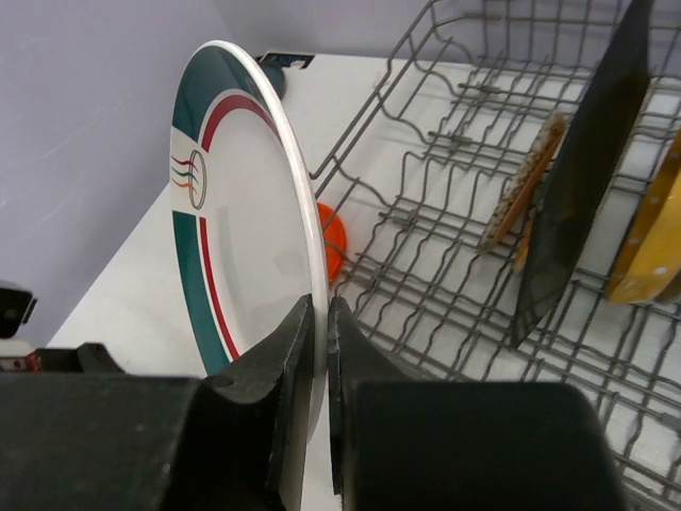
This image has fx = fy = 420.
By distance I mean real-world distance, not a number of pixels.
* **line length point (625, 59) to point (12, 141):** 66.0 centimetres.
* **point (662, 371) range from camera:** 33.5 centimetres.
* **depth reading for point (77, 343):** 57.7 centimetres.
